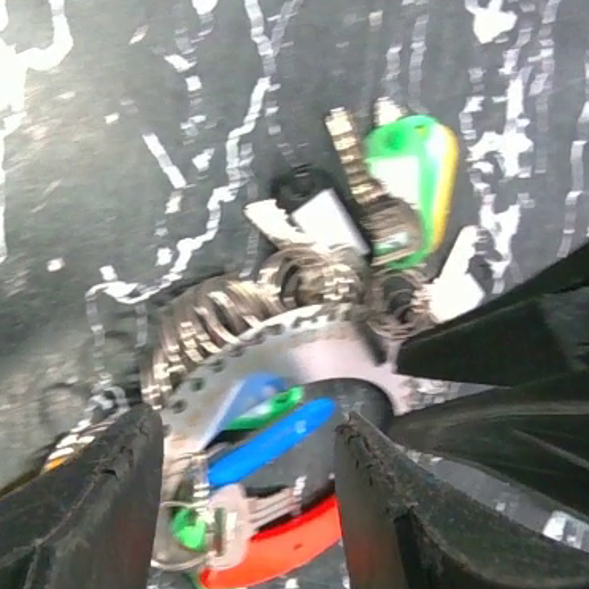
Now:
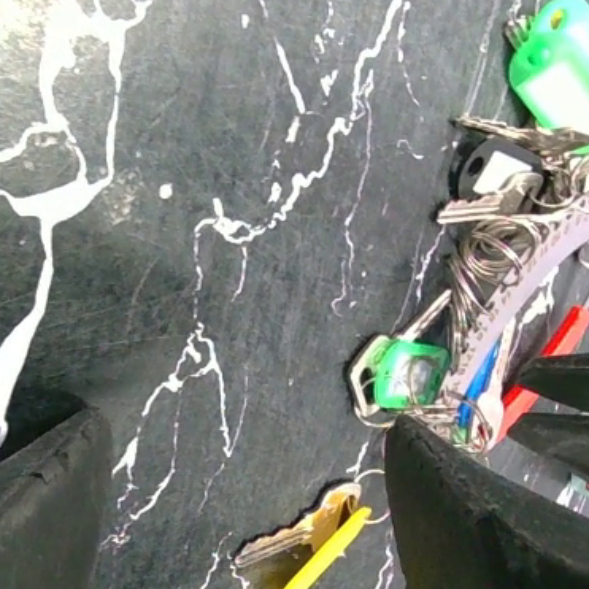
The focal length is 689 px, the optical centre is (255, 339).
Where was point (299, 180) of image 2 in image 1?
[187, 244]
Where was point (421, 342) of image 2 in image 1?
hidden
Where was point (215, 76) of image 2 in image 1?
[89, 166]
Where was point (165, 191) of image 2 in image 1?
[55, 264]
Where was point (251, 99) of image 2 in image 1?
[127, 181]
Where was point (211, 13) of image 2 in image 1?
[79, 116]
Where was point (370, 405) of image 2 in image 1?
hidden
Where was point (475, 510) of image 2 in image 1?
on the gripper
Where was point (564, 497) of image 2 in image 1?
[553, 526]
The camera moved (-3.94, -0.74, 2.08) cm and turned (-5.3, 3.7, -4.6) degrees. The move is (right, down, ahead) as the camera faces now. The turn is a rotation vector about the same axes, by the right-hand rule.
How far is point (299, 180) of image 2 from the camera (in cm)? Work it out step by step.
In image 1: (187, 244)
Lens distortion: small
Corrected for the turn = (187, 244) rotated by (5.3, -3.7, 4.6) degrees = (151, 170)
Disparity in x = 151 - 299 = -148 px
Pixels from centre = 151 - 255 = -104 px
Depth = (focal length · move right - pixels from centre · move ahead) / disparity = (689 · (-3.94) - (-104) · 2.08) / (-148) = (-2714.66 - (-216.32)) / (-148) = -2498.34 / (-148) = 16.9 cm
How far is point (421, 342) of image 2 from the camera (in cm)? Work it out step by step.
In image 1: hidden, so can't triangulate
Depth ≈ 22.8 cm
